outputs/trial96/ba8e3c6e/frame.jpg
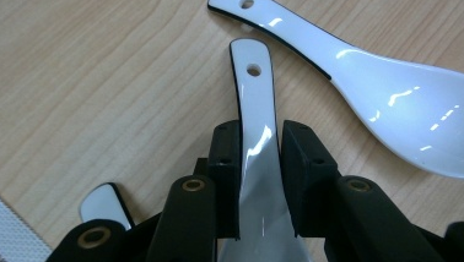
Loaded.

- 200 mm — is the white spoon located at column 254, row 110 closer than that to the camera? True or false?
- true
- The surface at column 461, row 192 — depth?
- 107 mm
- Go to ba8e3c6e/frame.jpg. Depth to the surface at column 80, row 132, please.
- 119 mm
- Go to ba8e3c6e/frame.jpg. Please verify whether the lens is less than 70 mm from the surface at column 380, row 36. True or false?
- false
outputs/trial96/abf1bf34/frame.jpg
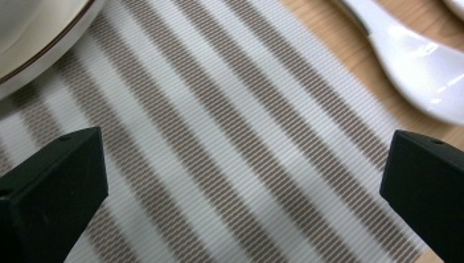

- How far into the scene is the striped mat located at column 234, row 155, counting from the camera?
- 125 mm
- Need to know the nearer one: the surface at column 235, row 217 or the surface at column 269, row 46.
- the surface at column 235, row 217
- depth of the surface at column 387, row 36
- 144 mm
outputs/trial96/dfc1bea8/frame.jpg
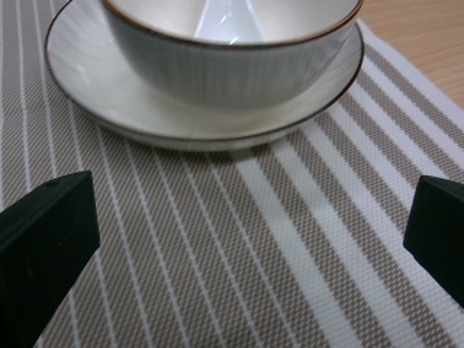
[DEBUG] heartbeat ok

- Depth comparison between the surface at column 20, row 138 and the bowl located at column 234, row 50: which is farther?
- the surface at column 20, row 138
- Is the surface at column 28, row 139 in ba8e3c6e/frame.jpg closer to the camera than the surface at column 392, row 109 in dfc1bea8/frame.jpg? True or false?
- true
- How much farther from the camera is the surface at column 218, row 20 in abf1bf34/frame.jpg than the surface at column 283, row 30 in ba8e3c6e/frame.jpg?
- 36 mm
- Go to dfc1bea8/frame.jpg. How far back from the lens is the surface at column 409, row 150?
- 179 mm
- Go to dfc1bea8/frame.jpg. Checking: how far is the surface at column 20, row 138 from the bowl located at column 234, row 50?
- 139 mm
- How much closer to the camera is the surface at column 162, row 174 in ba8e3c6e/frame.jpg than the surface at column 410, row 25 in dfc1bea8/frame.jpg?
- 143 mm
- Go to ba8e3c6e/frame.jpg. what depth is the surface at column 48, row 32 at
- 130 mm
